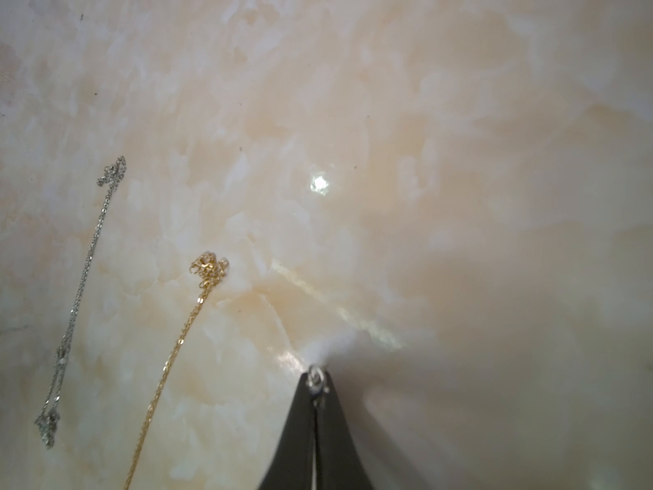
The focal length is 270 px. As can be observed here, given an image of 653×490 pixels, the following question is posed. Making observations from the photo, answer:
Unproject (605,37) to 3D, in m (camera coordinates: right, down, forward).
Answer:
(0.073, -0.051, 0.073)

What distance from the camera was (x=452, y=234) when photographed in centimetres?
8.6

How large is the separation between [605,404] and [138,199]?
21.1 centimetres

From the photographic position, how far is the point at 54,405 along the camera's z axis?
0.185m

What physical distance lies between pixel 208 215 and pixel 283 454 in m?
0.102

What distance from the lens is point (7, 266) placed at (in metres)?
0.242

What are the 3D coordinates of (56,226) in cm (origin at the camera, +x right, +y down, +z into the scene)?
(-21.2, -1.4, 20.4)

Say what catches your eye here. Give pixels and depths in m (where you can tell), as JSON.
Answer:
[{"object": "small pendant", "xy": [49, 426], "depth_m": 0.183}, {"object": "clasp ring", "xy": [315, 377]}]

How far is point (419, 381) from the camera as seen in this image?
88 mm

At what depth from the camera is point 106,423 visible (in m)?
0.157

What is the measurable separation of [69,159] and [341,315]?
247 millimetres

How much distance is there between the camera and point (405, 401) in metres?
0.089

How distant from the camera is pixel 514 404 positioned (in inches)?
3.05

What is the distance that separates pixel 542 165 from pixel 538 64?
2.8 centimetres

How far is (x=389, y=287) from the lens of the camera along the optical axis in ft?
0.307

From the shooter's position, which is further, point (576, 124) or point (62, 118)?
point (62, 118)

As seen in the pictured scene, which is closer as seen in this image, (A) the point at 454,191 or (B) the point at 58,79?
(A) the point at 454,191

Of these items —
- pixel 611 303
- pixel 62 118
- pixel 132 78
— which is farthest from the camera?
pixel 62 118
